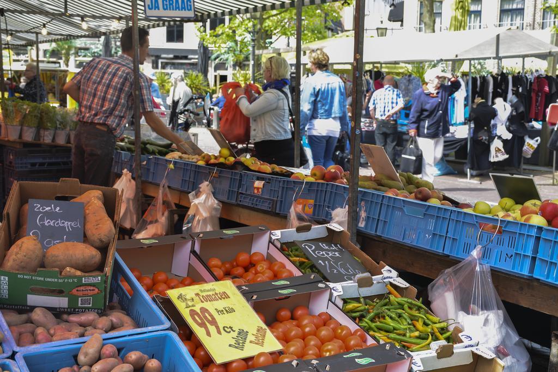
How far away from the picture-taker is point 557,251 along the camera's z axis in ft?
9.71

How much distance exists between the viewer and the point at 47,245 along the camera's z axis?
8.34ft

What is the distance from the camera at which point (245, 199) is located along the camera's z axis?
4844 millimetres

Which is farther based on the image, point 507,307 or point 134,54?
point 134,54

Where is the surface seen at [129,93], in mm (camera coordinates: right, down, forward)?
(-1338, -829, 5281)

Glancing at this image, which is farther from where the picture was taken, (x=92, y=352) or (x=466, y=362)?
(x=466, y=362)

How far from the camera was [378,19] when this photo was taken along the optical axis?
36.6 metres

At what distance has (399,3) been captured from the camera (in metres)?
33.2

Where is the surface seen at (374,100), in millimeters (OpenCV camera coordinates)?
(1940, -1735, 11977)

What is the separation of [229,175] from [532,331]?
8.53 feet

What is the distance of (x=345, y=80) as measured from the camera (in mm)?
14078

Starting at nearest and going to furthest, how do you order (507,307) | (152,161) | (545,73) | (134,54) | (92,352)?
1. (92,352)
2. (507,307)
3. (134,54)
4. (152,161)
5. (545,73)

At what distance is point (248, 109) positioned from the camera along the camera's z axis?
5.79 m

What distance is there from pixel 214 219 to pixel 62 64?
158ft

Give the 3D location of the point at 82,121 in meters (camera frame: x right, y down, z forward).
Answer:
(-1.76, -0.58, 5.29)

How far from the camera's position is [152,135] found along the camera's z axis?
299 inches

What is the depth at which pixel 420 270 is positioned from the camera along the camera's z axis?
3.67 metres

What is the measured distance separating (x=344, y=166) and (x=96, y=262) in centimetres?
790

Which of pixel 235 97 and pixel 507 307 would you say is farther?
pixel 235 97

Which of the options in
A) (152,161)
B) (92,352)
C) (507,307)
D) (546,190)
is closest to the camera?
(92,352)

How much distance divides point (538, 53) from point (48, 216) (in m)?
10.8

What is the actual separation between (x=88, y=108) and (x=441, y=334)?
373cm

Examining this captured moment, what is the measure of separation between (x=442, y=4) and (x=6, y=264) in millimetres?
34869
